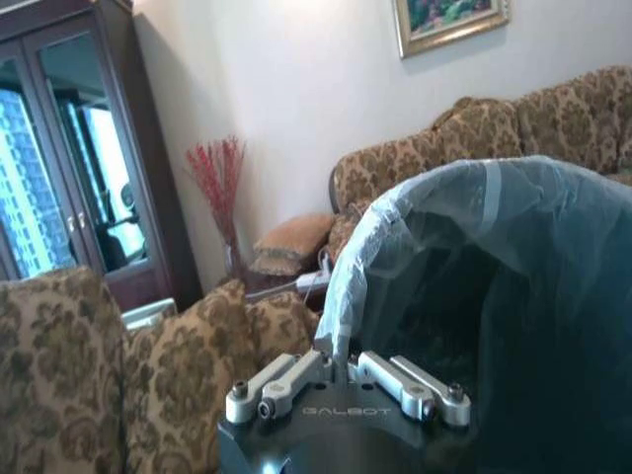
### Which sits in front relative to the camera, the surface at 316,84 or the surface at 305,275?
The surface at 305,275

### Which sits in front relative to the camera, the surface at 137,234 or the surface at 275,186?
The surface at 137,234

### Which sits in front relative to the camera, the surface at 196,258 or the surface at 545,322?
The surface at 545,322

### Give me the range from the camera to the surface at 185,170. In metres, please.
2.44 meters

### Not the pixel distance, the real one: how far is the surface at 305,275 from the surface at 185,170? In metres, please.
1.25 meters

